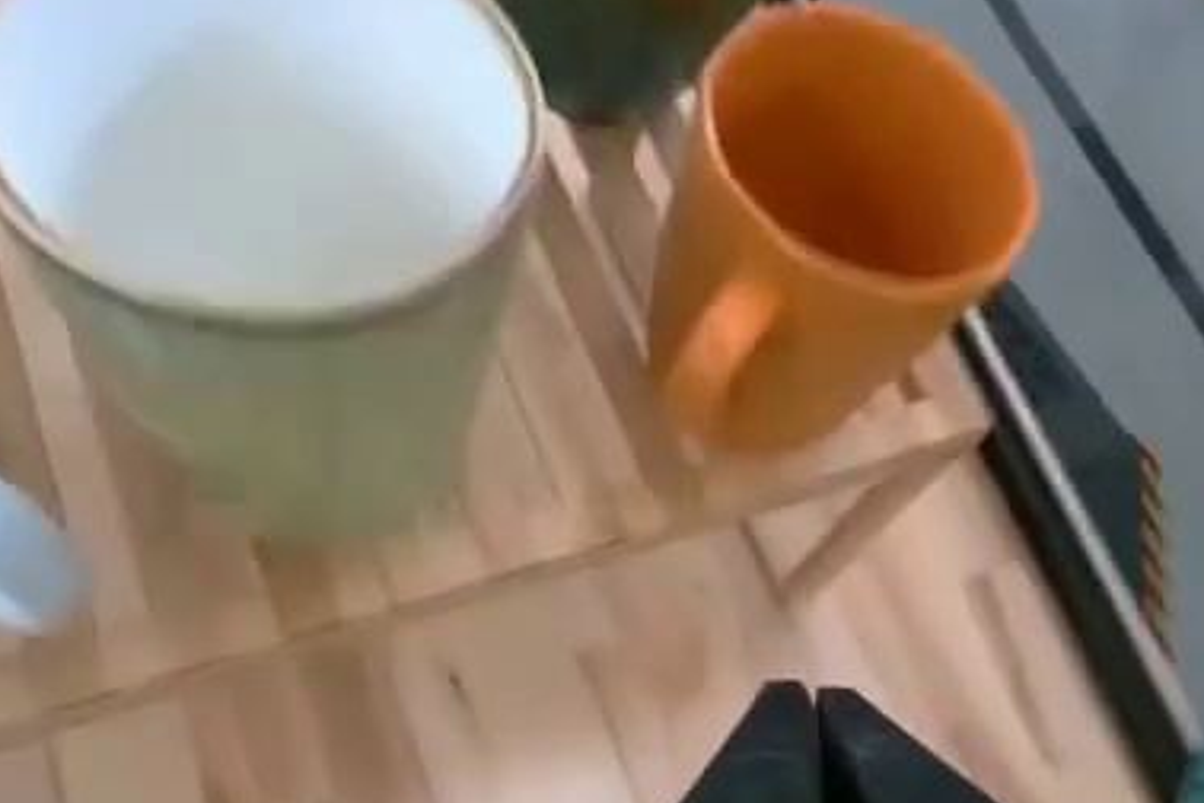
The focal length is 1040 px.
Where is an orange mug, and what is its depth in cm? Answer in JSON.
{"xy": [832, 211], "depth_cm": 30.2}
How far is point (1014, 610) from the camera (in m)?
0.55
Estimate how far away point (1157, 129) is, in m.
2.24
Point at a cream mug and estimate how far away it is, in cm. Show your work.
Pixel: (262, 231)
Edge pixels: (27, 256), (517, 256)
Size in the image = 517 - 27 = 490 px
Real size ≈ 7.8 cm
Distance = focal length * real size / size in the image = 1040 * 7.8 / 490 = 16.6 cm
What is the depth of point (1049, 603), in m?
0.56
